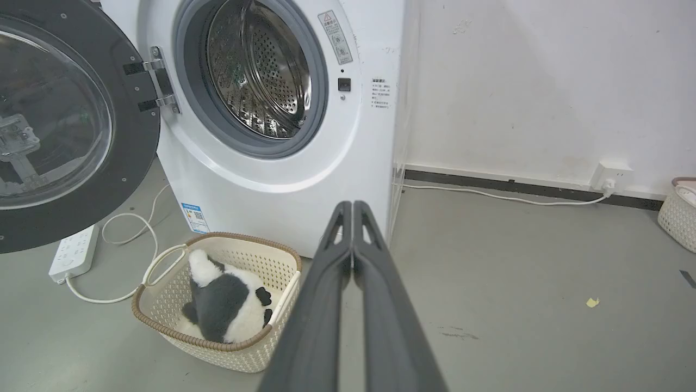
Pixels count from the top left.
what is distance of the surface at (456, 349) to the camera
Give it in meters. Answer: 0.553 m
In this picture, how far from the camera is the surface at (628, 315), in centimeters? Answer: 58.8 cm
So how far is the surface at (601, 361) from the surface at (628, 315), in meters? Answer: 0.170 m
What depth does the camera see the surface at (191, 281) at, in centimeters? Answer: 58.5 cm
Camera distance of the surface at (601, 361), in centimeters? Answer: 51.2 cm
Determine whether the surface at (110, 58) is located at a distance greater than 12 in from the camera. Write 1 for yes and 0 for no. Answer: 1
